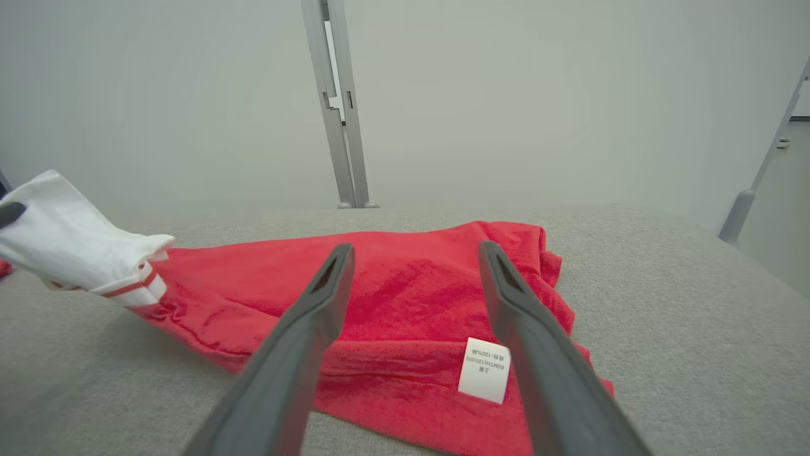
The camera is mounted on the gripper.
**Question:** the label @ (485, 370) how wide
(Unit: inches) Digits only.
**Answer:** 1.1

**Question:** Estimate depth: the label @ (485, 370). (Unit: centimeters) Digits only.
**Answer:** 18.4

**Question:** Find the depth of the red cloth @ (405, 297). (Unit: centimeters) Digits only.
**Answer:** 23.7

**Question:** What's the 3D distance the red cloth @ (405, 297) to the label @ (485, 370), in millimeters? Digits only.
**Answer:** 77

